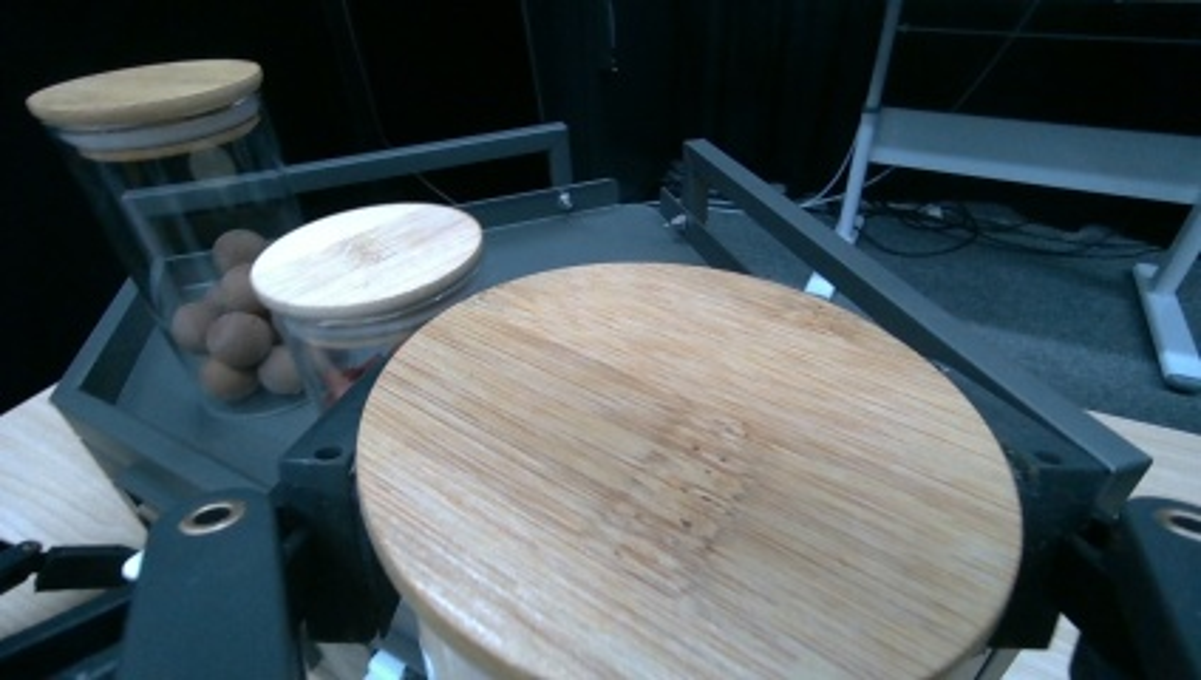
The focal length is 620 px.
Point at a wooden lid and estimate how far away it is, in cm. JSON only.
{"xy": [369, 262], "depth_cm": 17.8}
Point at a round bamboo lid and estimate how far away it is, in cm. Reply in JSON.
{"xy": [143, 94], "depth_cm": 19.0}
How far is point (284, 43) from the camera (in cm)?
127.9
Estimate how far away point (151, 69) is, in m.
0.22
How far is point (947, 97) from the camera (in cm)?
163.6
